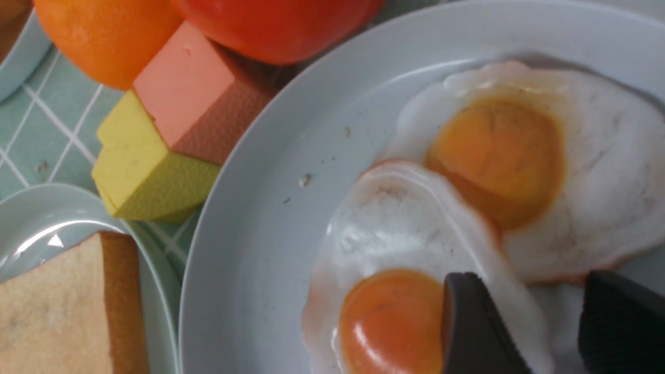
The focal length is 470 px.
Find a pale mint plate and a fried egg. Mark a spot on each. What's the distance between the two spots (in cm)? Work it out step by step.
Pale mint plate: pixel (54, 213), depth: about 24.6 cm
Fried egg: pixel (541, 139), depth: about 13.3 cm
Difference in the image plane: about 20.7 cm
Depth difference = 24.6 - 13.3 = 11.3 cm
Distance = sqrt(difference in the image plane^2 + depth difference^2) = sqrt(20.7^2 + 11.3^2) = 23.6 cm
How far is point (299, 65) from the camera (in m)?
0.18
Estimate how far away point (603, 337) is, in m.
0.10
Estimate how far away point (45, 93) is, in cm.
27.7
